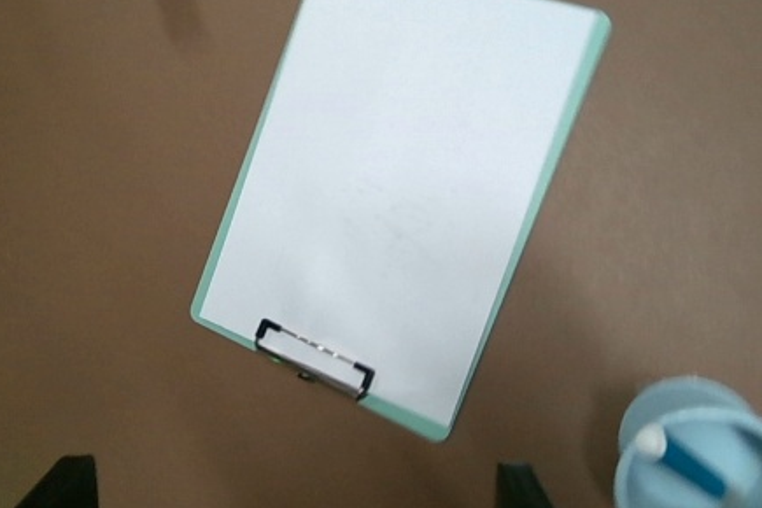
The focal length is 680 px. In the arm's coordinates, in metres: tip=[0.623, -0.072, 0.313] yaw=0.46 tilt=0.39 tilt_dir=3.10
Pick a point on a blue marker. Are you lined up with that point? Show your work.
Blue marker: at (687, 461)
Spot straight below the gripper: (488, 348)
Error right in the image ≈ 0.117 m
Error up in the image ≈ -0.059 m
Image right, in the arm's axes = (cos(yaw), sin(yaw)) = (cos(0.46), sin(0.46)) = (0.896, 0.444)
Image up, in the arm's axes = (-sin(yaw), cos(yaw)) = (-0.444, 0.896)
Move = error right * image right + error up * image up = 0.117 * (0.896, 0.444) + (-0.059) * (-0.444, 0.896) = (0.131, -0.001) m
Target = tip + move = (0.623, -0.072) + (0.131, -0.001) = (0.754, -0.073) m
Length of the move = sqrt(0.131^2 + (-0.001)^2) = 0.131 m
Lined up (within 0.02 m)? 0.131 >= 0.02, so no
